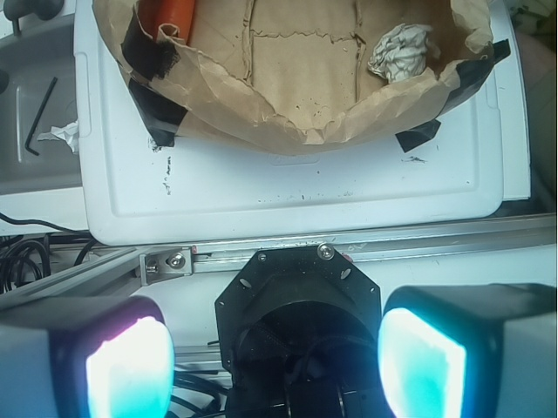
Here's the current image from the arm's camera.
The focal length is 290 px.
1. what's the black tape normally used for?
sticking or holding things together
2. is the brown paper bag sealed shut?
no, it's open
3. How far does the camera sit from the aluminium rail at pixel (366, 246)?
From where the picture was taken, the aluminium rail at pixel (366, 246) is about 0.279 m away.
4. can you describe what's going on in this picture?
a gripper with two glowing fingertips and a black mount sits at the bottom of the view, next to a metal rail. beyond it is a white plastic lid or box with an open brown paper bag on top, held with black tape and containing a crumpled white wad and something orange. a grey tray with a thin black bent rod in it is off to the left, and there are black cables below it.
